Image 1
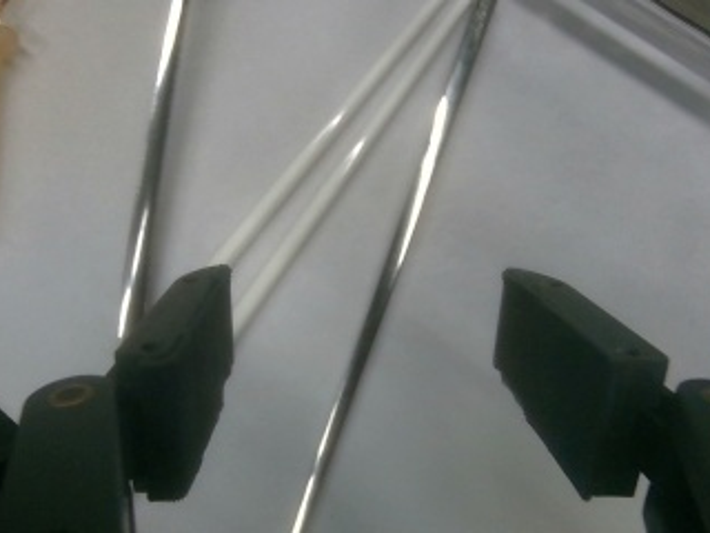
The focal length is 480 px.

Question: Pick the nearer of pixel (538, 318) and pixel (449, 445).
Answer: pixel (538, 318)

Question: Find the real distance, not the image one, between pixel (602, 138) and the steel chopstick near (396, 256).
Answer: 76 millimetres

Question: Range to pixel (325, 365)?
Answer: 156 millimetres

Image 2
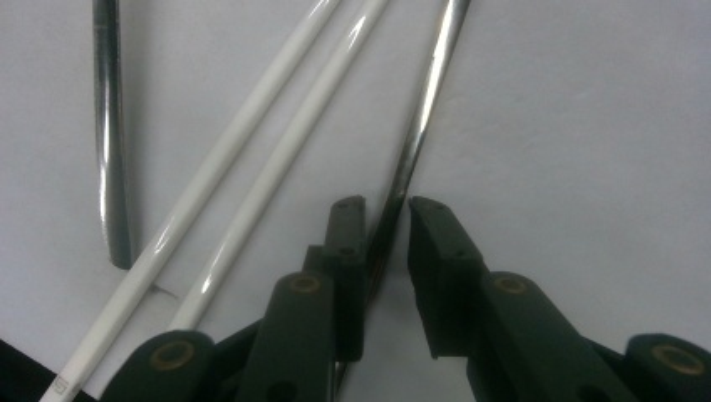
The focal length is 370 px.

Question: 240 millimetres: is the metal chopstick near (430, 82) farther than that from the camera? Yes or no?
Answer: no

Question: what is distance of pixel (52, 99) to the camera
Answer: 109 millimetres

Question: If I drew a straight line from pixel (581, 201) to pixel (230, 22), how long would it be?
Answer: 115 millimetres

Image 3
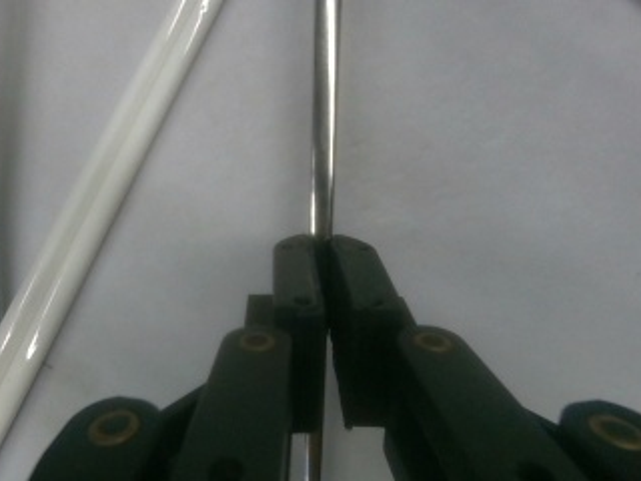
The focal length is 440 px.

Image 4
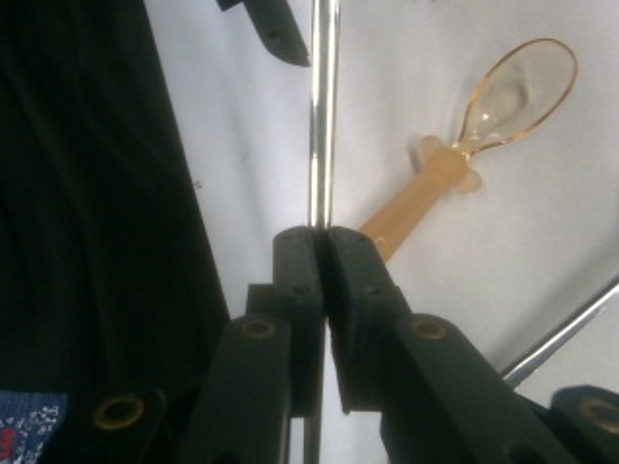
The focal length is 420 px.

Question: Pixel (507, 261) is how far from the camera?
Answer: 169 millimetres

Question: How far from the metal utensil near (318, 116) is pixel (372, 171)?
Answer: 80 millimetres

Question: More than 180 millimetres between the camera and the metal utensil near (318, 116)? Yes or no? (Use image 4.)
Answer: no

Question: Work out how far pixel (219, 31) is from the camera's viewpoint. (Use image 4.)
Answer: 165 millimetres

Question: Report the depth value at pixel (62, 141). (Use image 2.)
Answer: 111 millimetres

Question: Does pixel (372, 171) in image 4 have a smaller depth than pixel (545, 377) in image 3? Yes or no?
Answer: no

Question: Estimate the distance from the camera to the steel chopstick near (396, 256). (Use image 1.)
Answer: 158 millimetres

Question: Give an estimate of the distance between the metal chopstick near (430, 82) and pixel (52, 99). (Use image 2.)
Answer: 113 millimetres

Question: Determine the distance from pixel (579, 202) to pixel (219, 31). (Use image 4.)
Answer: 156 millimetres

